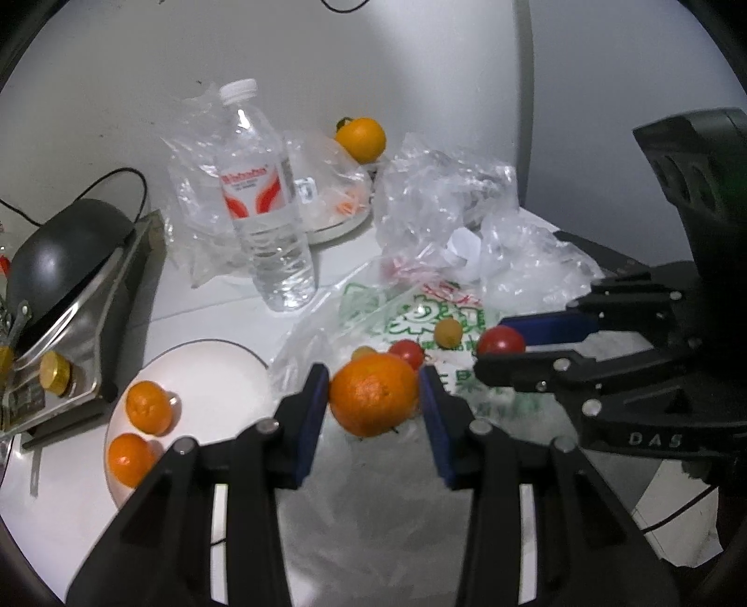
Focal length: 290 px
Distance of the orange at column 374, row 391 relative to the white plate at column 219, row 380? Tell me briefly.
I get 6.7 inches.

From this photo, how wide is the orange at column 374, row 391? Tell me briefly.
1.5 inches wide.

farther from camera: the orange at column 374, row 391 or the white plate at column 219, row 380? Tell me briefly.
That would be the white plate.

